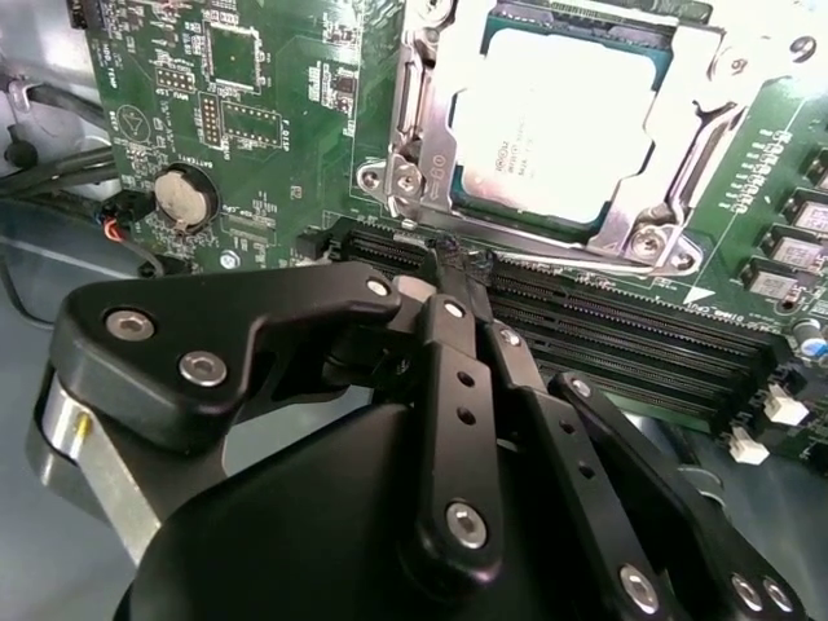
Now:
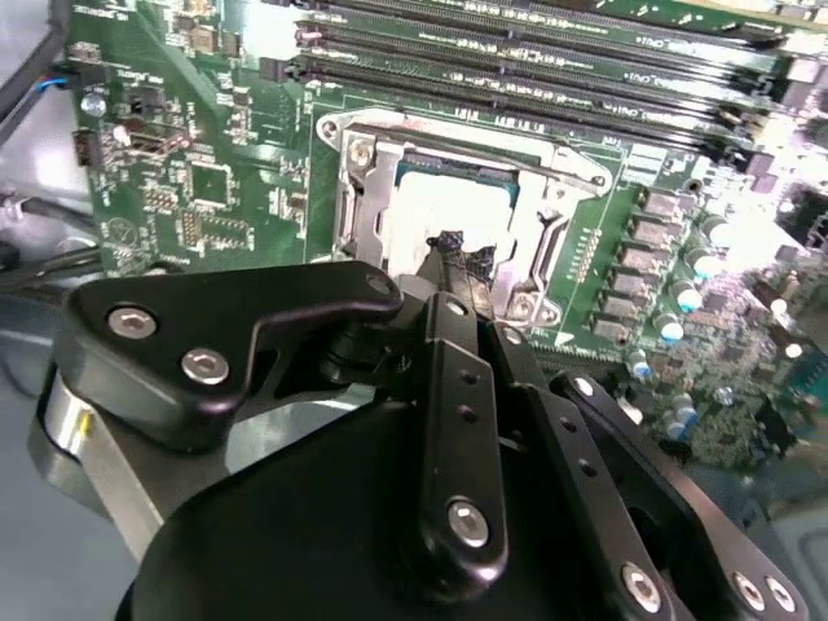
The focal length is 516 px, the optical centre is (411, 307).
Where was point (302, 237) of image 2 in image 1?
[349, 134]
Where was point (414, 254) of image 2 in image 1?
[500, 156]
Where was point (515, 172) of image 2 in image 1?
[668, 31]
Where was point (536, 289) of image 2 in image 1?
[672, 219]
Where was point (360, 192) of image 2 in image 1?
[429, 64]
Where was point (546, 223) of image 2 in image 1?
[705, 117]
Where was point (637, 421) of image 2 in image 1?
[798, 419]
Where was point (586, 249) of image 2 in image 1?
[760, 162]
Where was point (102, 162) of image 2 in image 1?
[104, 25]
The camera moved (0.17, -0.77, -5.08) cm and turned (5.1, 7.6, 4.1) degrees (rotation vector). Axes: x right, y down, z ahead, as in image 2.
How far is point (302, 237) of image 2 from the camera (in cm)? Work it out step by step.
Same point in image 1: (349, 134)
Lens distortion: small
Without the rotation = (349, 134) rotated by (-5.1, -7.6, -4.1) degrees = (270, 187)
Parallax in y = 187 − 237 = -50 px
Pixels from centre = 187 − 307 = -120 px
Depth = (focal length × move down − pixels from centre × move ahead) ÷ parallax = (516 × (-0.77) − (-120) × (-5.08)) ÷ (-50) = (-397.32 − 609.6) ÷ (-50) = -1006.92 ÷ (-50) = 20.1 cm
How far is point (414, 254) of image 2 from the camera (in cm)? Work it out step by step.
Same point in image 1: (500, 156)
Lens distortion: small
Without the rotation = (500, 156) rotated by (-5.1, -7.6, -4.1) degrees = (421, 203)
Parallax in y = 203 − 254 = -51 px
Pixels from centre = 203 − 307 = -104 px
Depth = (focal length × move down − pixels from centre × move ahead) ÷ parallax = (516 × (-0.77) − (-104) × (-5.08)) ÷ (-51) = (-397.32 − 528.32) ÷ (-51) = -925.64 ÷ (-51) = 18.1 cm
